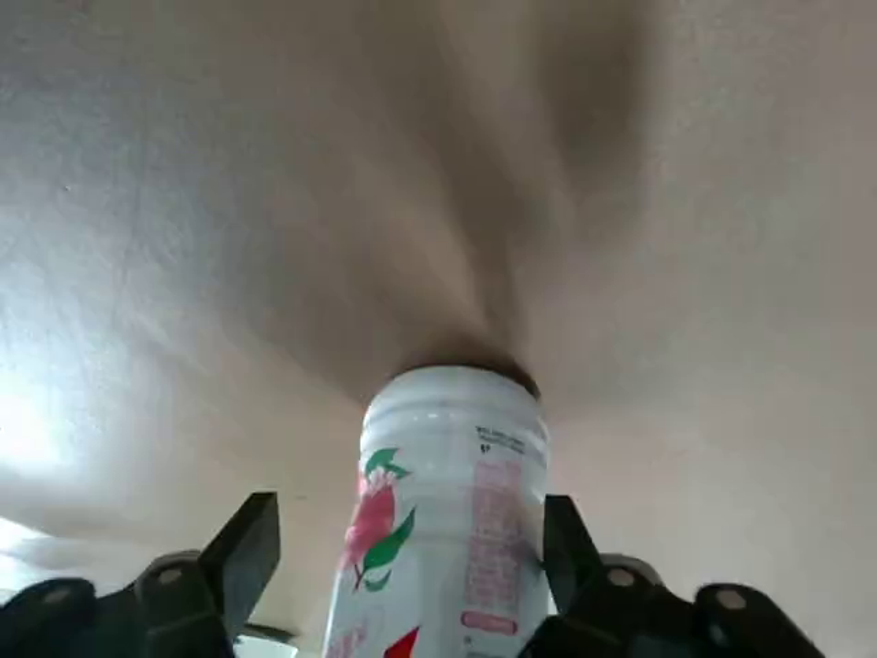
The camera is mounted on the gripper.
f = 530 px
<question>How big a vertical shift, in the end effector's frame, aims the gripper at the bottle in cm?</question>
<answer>Down: 0.5 centimeters.</answer>
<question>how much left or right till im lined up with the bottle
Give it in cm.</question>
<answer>Right: 0.9 centimeters.</answer>
